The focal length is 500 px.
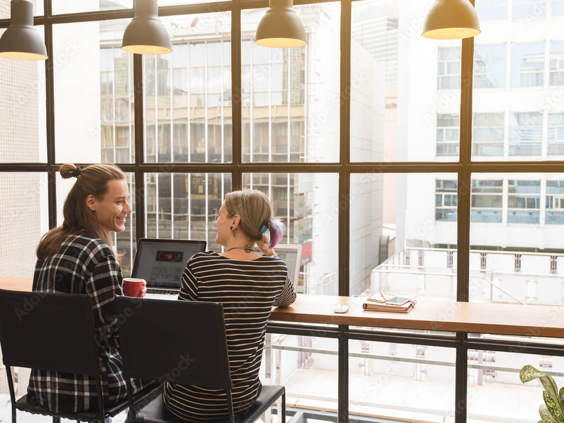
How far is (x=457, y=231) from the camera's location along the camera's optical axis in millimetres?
2435

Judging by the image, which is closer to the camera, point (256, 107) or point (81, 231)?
point (81, 231)

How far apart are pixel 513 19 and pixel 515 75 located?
26cm

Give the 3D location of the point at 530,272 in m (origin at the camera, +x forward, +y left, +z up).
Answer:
(2.37, -1.19, -0.29)

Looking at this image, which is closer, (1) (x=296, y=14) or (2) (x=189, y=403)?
(2) (x=189, y=403)

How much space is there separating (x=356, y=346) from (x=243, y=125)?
1339 mm

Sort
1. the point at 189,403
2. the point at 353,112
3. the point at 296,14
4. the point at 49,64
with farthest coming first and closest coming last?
the point at 49,64
the point at 353,112
the point at 296,14
the point at 189,403

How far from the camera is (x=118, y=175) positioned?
2.02 meters

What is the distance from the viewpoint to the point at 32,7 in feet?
8.73

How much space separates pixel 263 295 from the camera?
1689mm

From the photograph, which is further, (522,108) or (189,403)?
(522,108)

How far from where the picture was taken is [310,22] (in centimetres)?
264

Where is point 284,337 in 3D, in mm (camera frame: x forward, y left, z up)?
(2781, -12, -700)

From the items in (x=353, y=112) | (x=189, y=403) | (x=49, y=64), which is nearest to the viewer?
(x=189, y=403)

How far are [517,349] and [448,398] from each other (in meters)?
0.45

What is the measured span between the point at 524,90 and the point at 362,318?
1299 millimetres

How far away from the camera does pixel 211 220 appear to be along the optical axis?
9.54 feet

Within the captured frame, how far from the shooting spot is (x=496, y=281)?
7.95ft

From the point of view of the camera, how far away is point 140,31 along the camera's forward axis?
2297mm

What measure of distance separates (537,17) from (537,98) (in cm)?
37

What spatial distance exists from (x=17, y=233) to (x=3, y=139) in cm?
63

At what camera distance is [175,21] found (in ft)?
9.40

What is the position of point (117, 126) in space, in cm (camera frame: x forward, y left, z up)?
(302, 99, 51)
